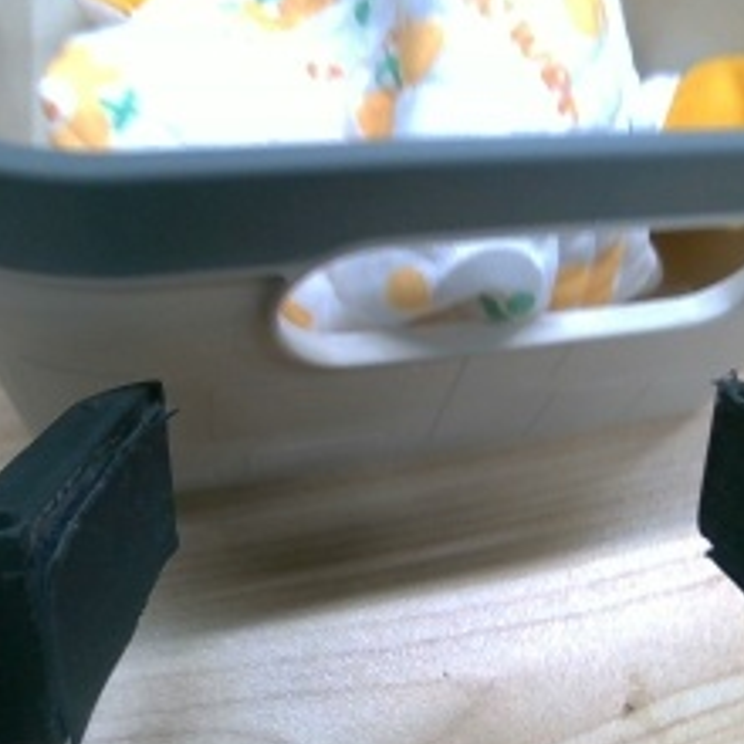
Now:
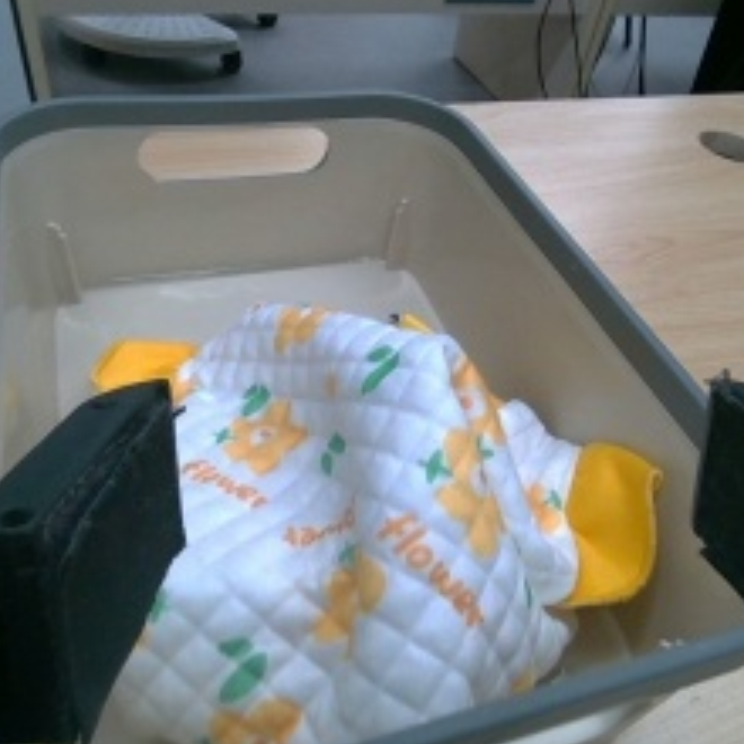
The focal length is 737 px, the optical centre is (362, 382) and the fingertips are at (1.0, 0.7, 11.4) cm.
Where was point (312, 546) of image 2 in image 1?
[340, 79]
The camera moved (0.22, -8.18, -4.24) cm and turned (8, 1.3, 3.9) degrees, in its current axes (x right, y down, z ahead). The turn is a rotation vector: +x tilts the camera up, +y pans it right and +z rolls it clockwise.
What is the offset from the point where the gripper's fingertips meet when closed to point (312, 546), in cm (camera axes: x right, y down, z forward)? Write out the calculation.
In image 1: (340, 79)
Lens distortion: small
Without the rotation = (340, 79) rotated by (-8, -1.3, -3.9) degrees = (308, 196)
Disparity in y = 196 − 546 = -350 px
Pixels from centre = 196 − 382 = -186 px
Depth = (focal length × move down − pixels from centre × move ahead) / disparity = (737 × (-8.18) − (-186) × (-4.24)) / (-350) = (-6028.66 − 788.64) / (-350) = -6817.3 / (-350) = 19.5 cm
Right of the camera = (x − centre x) × depth / focal length = (312 − 362) × 19.5 / 737 = -1.3 cm
Down from the camera = (y − centre y) × depth / focal length = (546 − 382) × 19.5 / 737 = 4.3 cm
From the fingertips = (right, down, depth) − fingertips = (-1.3, 4.3, 19.5) − (1.0, 0.7, 11.4) = (-2.3, 3.6, 8.1) cm
Between the fingers? no
